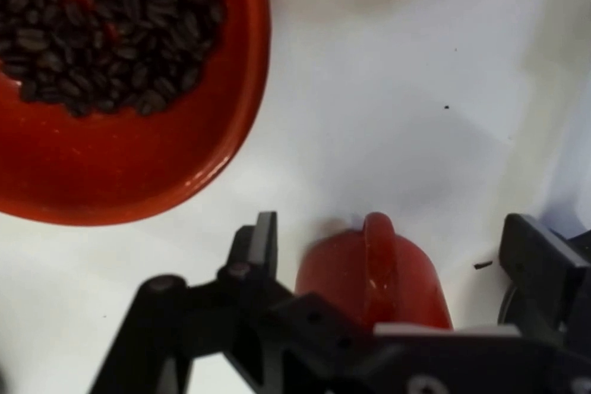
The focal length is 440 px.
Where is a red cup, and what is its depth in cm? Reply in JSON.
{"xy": [366, 268], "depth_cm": 19.1}
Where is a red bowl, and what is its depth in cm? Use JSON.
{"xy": [96, 170], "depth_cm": 18.5}
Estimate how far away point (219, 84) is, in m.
0.168
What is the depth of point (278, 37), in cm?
18.3
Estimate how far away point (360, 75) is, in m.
0.189
